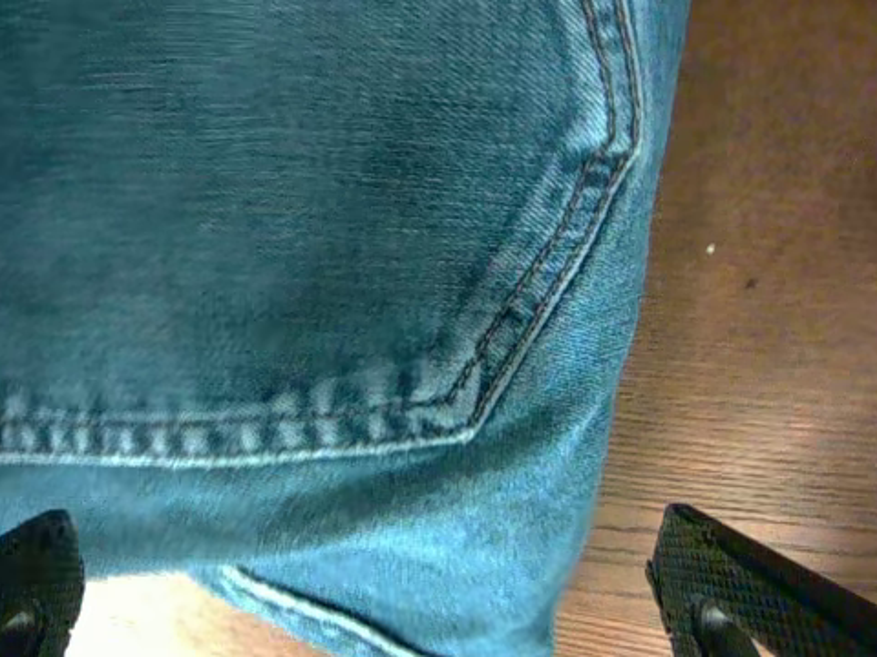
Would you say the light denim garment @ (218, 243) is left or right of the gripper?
left

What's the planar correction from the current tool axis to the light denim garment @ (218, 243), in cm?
2.9 centimeters left; 3.7 centimeters up

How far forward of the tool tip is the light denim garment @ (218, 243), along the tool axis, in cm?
3.9 centimeters

